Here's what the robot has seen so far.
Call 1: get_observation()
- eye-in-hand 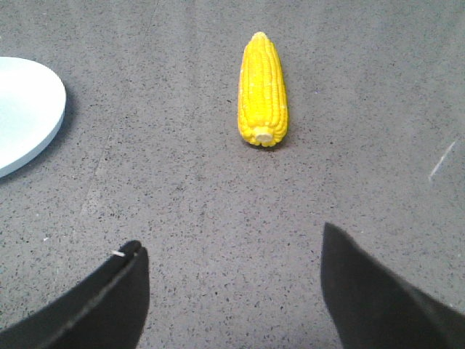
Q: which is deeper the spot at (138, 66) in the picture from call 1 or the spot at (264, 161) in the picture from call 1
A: the spot at (138, 66) in the picture from call 1
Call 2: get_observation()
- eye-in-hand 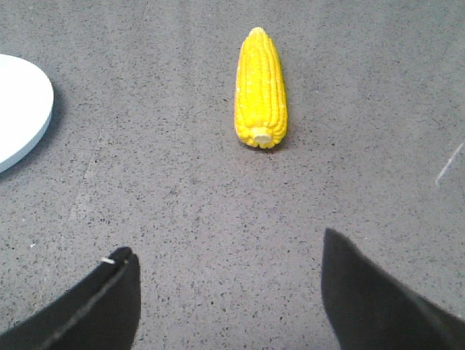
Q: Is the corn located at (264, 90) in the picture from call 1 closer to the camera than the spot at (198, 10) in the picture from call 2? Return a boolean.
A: true
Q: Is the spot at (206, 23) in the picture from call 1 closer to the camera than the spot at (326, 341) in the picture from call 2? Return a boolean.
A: false
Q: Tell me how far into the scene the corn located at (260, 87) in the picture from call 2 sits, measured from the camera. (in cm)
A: 36.6 centimeters
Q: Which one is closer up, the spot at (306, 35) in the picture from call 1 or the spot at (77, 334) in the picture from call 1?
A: the spot at (77, 334) in the picture from call 1
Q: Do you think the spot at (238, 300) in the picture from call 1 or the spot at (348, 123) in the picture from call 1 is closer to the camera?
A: the spot at (238, 300) in the picture from call 1
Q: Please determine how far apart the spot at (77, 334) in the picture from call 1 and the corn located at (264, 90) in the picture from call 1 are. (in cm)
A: 32.3 centimeters
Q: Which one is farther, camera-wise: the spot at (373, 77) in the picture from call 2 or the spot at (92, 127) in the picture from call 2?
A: the spot at (373, 77) in the picture from call 2
